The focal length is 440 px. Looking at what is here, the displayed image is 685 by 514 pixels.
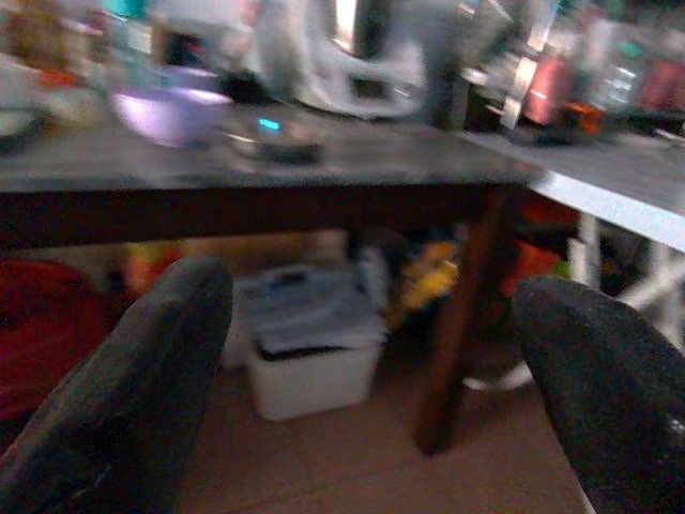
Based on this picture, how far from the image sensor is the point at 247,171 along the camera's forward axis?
1.740 ft

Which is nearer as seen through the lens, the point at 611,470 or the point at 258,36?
the point at 611,470

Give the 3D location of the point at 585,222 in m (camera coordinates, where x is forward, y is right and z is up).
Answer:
(0.910, 0.501, 0.069)

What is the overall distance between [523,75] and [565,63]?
0.293 ft

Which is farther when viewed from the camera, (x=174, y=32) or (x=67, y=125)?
(x=174, y=32)

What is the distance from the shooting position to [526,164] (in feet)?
2.372

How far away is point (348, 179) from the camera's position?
1.853 feet

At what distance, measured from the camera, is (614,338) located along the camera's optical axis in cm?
7.1

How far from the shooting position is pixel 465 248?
31.50 inches

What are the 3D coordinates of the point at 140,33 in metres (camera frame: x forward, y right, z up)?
(0.735, -0.351, 0.376)

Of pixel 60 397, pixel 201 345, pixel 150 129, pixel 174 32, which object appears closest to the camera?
pixel 60 397

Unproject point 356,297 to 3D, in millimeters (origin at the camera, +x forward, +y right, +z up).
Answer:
(1144, 25, -110)

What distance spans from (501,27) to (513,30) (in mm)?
31

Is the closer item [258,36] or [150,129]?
[150,129]

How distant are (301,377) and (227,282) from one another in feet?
3.240

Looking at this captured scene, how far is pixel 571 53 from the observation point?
42.72 inches

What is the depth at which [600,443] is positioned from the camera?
71 mm

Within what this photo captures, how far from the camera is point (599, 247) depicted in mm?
944

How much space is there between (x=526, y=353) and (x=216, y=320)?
0.068 metres

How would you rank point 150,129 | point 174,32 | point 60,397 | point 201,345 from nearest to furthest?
point 60,397 < point 201,345 < point 150,129 < point 174,32

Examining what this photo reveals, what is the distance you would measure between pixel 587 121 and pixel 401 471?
0.896 meters

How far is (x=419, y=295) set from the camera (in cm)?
115.6

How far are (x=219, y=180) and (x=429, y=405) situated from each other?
701mm
